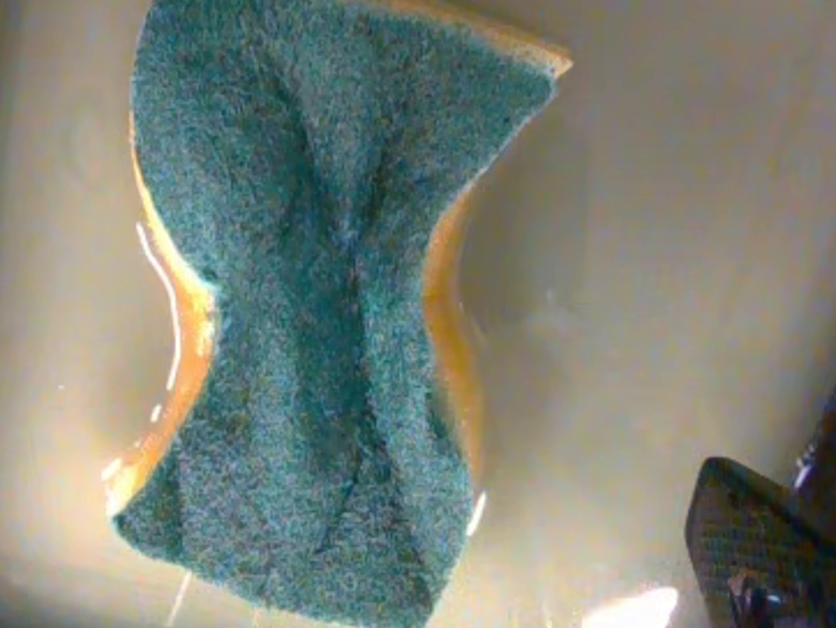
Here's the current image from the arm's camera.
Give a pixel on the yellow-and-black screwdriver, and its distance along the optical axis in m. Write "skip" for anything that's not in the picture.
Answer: skip
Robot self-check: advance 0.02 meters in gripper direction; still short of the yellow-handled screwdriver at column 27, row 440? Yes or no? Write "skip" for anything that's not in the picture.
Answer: skip
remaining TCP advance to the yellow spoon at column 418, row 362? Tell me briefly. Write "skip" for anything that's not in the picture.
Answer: skip
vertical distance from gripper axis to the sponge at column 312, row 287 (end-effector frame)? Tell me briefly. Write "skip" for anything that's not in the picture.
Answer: A correction of 0.008 meters up.
